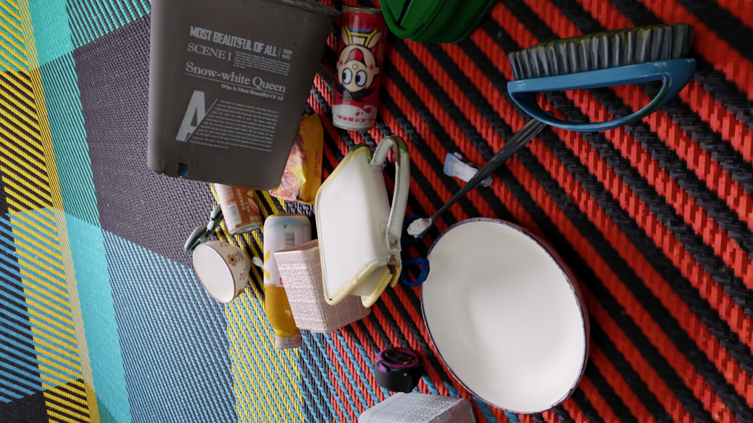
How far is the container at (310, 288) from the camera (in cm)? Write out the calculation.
Edges: (307, 241), (337, 329)
True size across the view ~ 12.3 cm
Apparent size = sqrt((337 - 307)**2 + (329 - 241)**2) = 93 px
Focal length ~ 540 px
Depth = focal length * true size / apparent size = 540 * 12.3 / 93 = 71.4 cm
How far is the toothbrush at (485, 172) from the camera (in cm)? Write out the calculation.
Edges: (410, 235), (538, 120)
True size across the view ~ 16.4 cm
Apparent size = sqrt((538 - 410)**2 + (235 - 120)**2) = 172 px
Depth = focal length * true size / apparent size = 540 * 16.4 / 172 = 51.5 cm
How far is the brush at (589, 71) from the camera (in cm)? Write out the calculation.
Edges: (509, 95), (695, 64)
True size across the view ~ 14.5 cm
Apparent size = sqrt((695 - 509)**2 + (95 - 64)**2) = 189 px
Depth = focal length * true size / apparent size = 540 * 14.5 / 189 = 41.4 cm
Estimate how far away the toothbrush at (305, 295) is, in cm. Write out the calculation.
Edges: (299, 246), (327, 333)
True size across the view ~ 14.3 cm
Apparent size = sqrt((327 - 299)**2 + (333 - 246)**2) = 91 px
Depth = focal length * true size / apparent size = 540 * 14.3 / 91 = 84.9 cm
